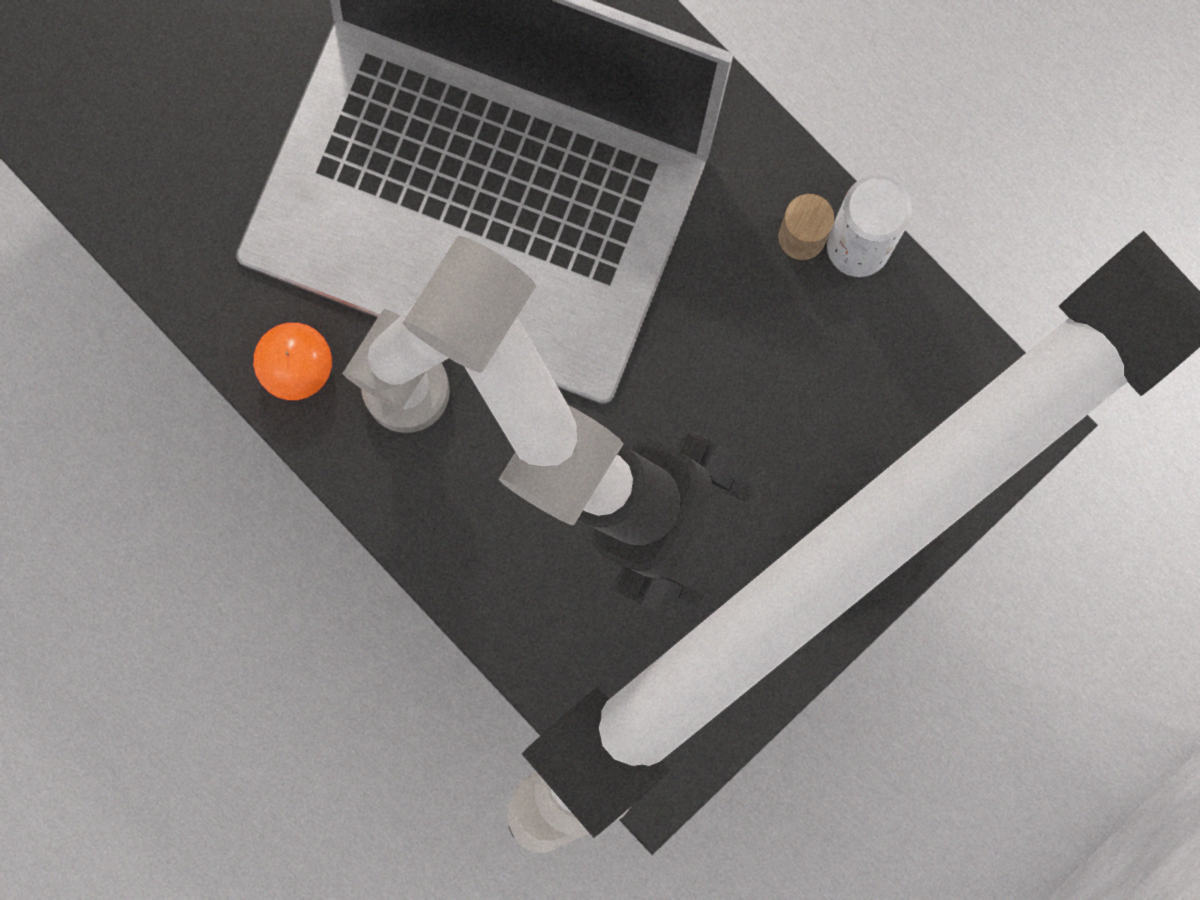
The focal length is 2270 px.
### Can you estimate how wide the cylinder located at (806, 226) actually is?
Just about 0.04 metres.

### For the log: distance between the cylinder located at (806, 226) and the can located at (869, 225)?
Close to 0.08 metres.

